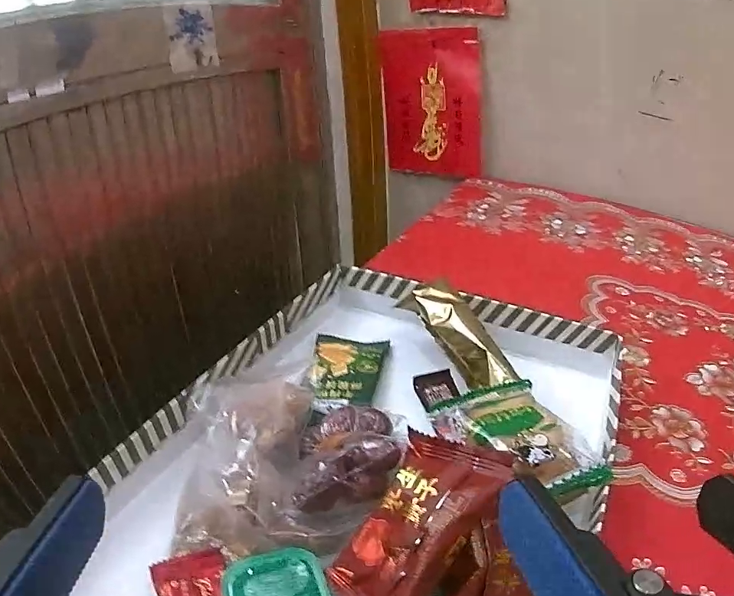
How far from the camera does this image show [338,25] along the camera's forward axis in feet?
2.155

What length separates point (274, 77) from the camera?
59.8cm

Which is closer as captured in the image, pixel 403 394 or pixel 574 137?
pixel 403 394

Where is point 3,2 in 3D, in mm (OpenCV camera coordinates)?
(-287, -265, 247)

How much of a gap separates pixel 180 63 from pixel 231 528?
18.34 inches

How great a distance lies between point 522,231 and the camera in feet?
1.800

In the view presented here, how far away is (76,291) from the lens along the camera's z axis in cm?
39.3

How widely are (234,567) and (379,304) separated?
23.8 cm

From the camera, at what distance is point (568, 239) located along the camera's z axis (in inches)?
20.98

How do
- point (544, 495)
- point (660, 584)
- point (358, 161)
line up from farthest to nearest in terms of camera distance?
point (358, 161), point (544, 495), point (660, 584)

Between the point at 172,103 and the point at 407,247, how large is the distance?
302 mm

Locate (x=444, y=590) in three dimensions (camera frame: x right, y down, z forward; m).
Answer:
(0.035, 0.116, 0.162)

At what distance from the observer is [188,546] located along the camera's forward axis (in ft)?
0.582

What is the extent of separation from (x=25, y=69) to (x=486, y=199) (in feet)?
1.917

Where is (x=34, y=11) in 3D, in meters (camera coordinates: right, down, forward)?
(-0.271, -0.263, 0.276)

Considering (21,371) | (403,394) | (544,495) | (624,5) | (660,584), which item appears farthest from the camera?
(624,5)

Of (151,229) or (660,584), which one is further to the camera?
(151,229)

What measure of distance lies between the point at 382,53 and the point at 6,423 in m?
0.774

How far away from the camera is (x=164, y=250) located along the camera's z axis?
49.2 cm

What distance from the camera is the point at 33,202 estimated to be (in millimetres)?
331

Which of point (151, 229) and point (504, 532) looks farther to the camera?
point (151, 229)

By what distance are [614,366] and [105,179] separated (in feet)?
1.511

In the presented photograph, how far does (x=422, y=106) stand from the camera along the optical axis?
0.761 m
